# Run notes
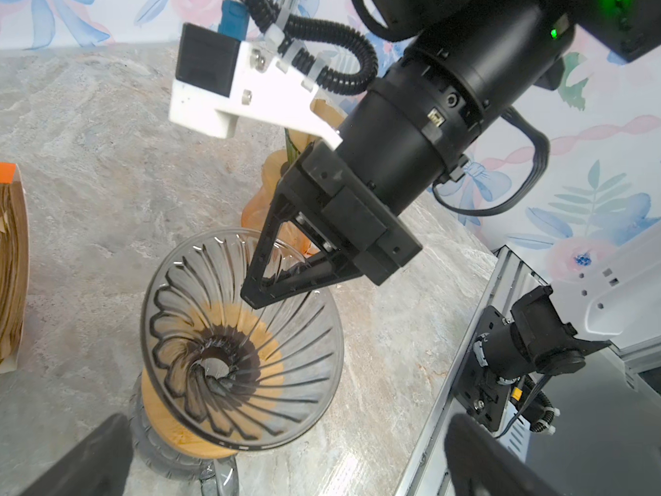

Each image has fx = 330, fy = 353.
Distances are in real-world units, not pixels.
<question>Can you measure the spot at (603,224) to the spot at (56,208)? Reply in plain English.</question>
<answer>86.2 centimeters or so.</answer>
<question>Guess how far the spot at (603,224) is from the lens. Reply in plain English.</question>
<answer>Approximately 66.0 centimeters.</answer>
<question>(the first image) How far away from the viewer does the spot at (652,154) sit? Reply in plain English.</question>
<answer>It's about 58.5 centimeters away.</answer>
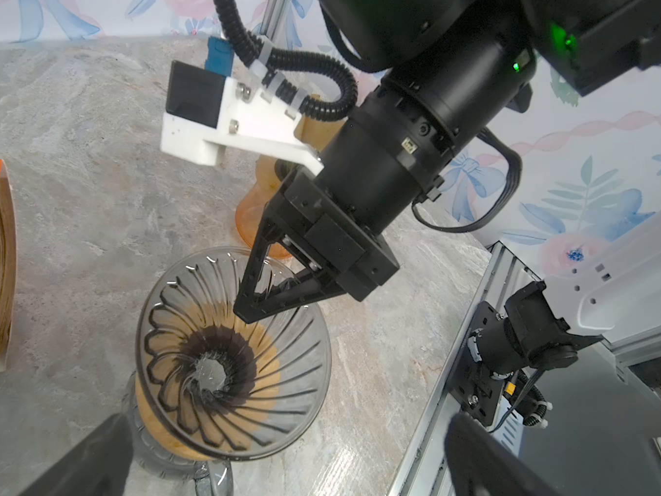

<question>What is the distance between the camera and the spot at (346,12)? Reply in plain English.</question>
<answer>The spot at (346,12) sits about 14.0 centimeters away.</answer>
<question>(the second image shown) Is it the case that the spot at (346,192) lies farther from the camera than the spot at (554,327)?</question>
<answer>Nope.</answer>
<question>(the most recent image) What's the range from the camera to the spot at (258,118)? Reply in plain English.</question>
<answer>I'd say 17.8 centimeters.</answer>
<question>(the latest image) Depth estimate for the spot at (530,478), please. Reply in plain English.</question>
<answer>Depth: 7.4 centimeters.</answer>
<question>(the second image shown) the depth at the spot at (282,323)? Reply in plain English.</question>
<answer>23.3 centimeters or so.</answer>
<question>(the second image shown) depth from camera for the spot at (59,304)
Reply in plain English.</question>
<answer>28.5 centimeters, roughly.</answer>
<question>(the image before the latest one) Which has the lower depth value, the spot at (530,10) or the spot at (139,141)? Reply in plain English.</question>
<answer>The spot at (530,10) is the nearer one.</answer>
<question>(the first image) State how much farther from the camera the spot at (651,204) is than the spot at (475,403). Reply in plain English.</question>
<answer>That's about 14.7 centimeters.</answer>
